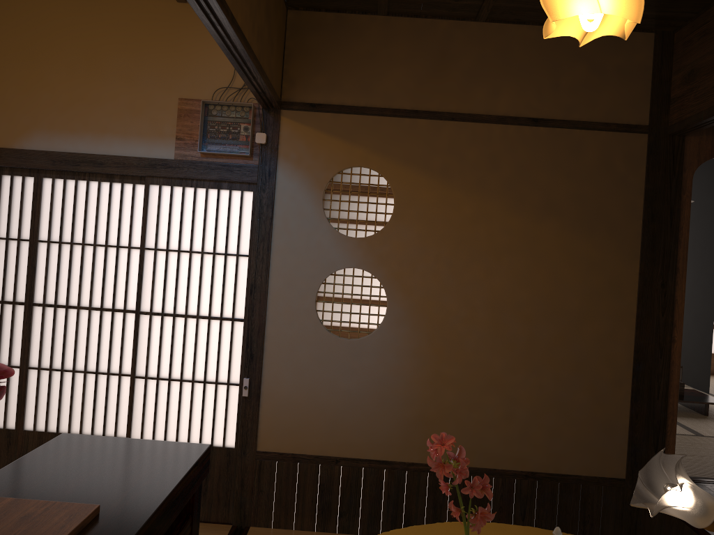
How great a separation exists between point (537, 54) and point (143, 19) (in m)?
2.33

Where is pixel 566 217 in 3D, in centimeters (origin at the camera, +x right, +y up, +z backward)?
(122, 19, -359)

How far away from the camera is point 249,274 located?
11.9 feet

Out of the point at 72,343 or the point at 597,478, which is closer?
the point at 597,478

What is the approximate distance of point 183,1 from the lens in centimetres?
362

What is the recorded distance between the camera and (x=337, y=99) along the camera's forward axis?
362cm

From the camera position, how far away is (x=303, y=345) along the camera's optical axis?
11.8ft

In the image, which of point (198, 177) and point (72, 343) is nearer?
point (198, 177)

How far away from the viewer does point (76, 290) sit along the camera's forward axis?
18.5 ft

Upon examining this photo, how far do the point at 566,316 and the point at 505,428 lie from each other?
0.74 metres

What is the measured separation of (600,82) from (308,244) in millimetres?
1945

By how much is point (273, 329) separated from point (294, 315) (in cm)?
15

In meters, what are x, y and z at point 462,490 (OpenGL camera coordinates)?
(0.27, -0.63, -1.61)

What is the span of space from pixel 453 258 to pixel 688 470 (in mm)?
1984

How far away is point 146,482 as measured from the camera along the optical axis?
1.65 meters

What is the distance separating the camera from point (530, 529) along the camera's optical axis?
2182 millimetres

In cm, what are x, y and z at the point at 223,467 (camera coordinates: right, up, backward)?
(-78, -128, -362)

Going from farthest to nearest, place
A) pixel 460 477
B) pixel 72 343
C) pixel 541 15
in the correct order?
pixel 72 343, pixel 541 15, pixel 460 477

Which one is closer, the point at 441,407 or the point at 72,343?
the point at 441,407

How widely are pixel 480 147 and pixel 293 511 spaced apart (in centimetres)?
238

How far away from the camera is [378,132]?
3.62 metres

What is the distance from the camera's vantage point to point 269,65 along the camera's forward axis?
126 inches

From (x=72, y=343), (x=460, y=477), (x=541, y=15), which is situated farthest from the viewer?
(x=72, y=343)
